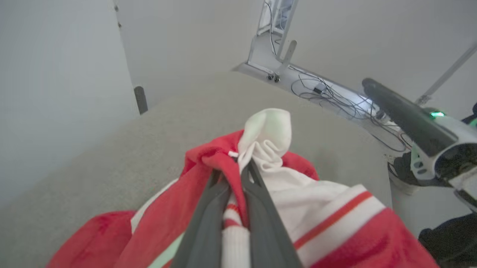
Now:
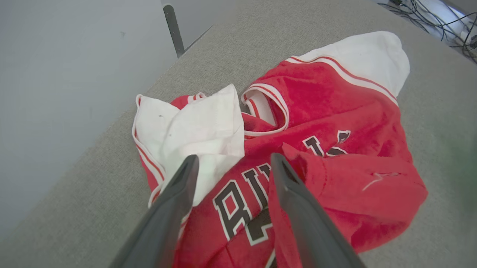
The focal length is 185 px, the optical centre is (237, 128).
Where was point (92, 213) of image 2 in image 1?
[47, 221]
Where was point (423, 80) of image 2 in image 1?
[312, 128]
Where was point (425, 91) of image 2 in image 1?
[313, 135]
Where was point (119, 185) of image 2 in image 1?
[74, 201]
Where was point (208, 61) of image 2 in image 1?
[159, 120]
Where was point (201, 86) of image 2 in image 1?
[151, 135]
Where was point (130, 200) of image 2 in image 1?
[81, 210]
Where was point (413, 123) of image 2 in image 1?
[303, 154]
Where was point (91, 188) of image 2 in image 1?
[50, 203]
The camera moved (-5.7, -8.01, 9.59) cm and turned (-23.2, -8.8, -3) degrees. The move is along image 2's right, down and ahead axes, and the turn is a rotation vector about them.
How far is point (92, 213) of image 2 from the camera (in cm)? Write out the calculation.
In image 1: (47, 221)
Lens distortion: too large to triangulate
Depth by eye ≈ 17.7 cm
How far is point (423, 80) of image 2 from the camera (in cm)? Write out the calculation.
In image 1: (312, 128)
Lens distortion: too large to triangulate
Depth by eye ≈ 29.9 cm
